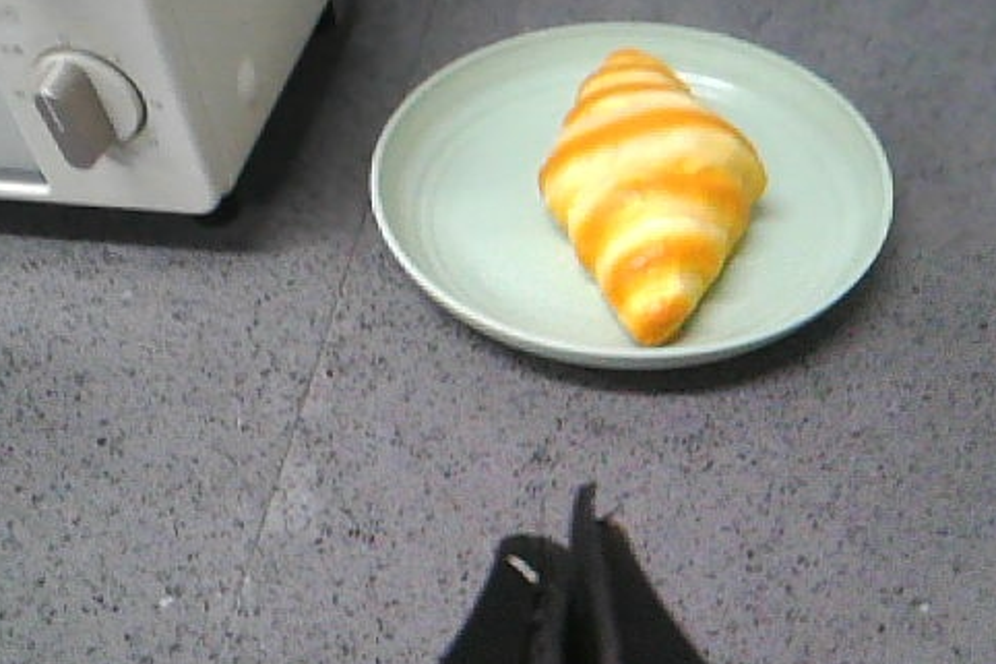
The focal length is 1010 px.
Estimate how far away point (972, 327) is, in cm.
36.8
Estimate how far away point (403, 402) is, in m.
0.348
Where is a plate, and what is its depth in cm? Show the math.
Pixel: (461, 216)
Endpoints: (372, 196), (891, 196)
Size in pixels = 891 - 372 = 519 px
Actual size ≈ 19.1 cm
Depth = focal length × actual size / size in pixels = 1010 × 19.1 / 519 = 37.2 cm
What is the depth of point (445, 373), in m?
0.356
